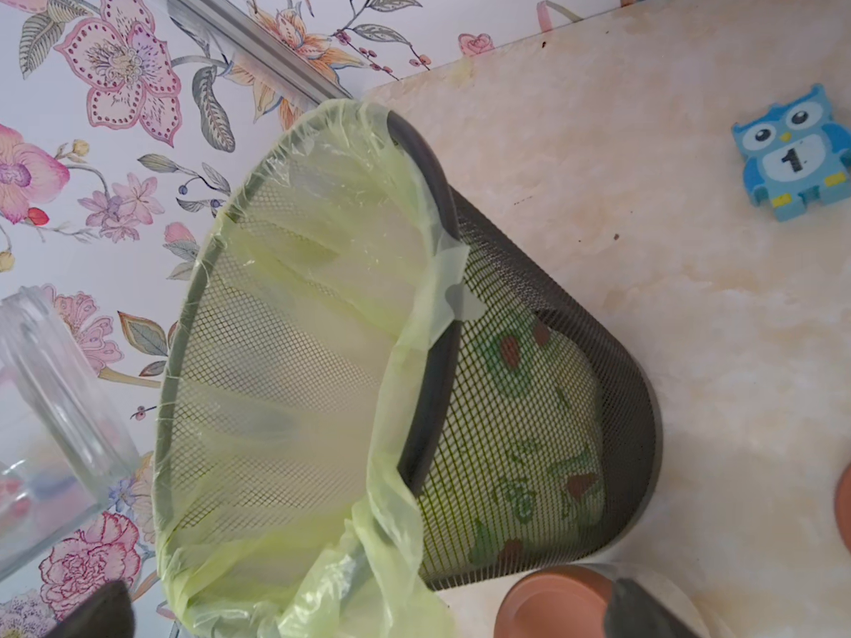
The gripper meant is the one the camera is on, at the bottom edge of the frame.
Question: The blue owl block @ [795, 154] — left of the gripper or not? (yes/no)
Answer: No.

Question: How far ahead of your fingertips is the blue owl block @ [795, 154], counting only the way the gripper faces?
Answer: The along-axis distance from the fingertips to the blue owl block @ [795, 154] works out to 10.0 in.

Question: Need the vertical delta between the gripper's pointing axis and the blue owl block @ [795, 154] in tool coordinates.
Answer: On the wrist cam picture, the blue owl block @ [795, 154] is away from where the fingers aim, vertically, by 2.1 in up.

